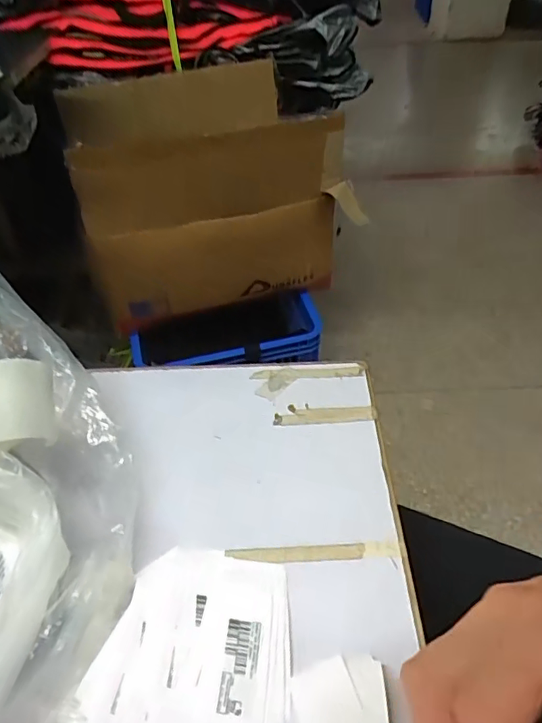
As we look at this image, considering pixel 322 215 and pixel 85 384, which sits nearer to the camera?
pixel 85 384

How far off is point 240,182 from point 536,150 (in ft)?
5.680

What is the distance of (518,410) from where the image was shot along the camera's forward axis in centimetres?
133.0

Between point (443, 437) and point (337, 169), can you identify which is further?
point (443, 437)

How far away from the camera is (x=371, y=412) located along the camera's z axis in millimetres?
386

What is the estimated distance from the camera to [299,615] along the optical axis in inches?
11.29

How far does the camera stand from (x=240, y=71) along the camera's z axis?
1.126 metres

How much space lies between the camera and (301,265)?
113.1 centimetres

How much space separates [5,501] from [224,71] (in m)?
1.099

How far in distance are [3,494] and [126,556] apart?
8.0 cm

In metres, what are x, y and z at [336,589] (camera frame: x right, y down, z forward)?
(0.038, 0.133, 0.299)

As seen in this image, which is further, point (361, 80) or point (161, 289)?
point (361, 80)

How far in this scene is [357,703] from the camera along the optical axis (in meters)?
0.251

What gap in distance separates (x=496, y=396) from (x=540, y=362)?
0.672 feet

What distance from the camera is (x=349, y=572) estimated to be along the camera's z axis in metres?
0.306

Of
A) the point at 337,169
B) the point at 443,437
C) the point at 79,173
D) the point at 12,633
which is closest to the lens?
the point at 12,633

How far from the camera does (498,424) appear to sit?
130.7cm

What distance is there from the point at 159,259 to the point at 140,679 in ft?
2.765

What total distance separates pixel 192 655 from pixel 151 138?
3.835ft

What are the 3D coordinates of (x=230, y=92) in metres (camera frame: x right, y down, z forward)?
(-0.093, -0.608, 1.165)

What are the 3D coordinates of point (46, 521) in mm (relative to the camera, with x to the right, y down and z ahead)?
(-114, 81, 261)

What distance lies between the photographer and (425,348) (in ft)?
4.788

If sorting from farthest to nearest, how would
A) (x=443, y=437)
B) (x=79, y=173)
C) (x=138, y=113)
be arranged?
(x=443, y=437) > (x=138, y=113) > (x=79, y=173)
